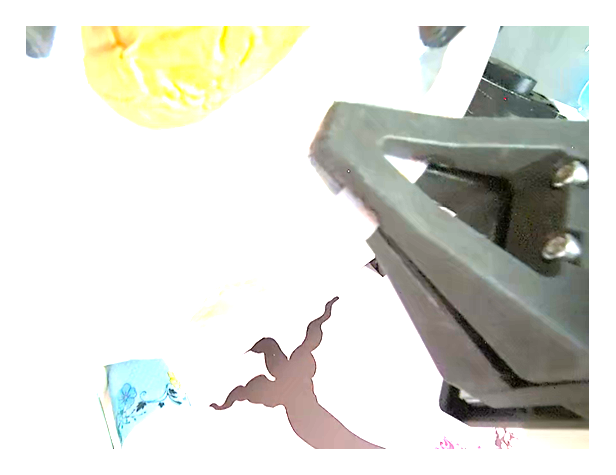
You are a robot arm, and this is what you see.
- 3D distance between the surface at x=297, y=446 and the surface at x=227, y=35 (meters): 0.578
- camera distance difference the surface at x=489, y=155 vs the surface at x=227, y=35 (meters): 0.031
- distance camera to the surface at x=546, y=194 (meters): 0.127
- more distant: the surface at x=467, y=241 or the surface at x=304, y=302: surface at x=304, y=302
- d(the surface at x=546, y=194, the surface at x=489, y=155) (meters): 0.017
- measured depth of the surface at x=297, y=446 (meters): 0.584
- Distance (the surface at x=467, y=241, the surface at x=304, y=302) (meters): 0.520
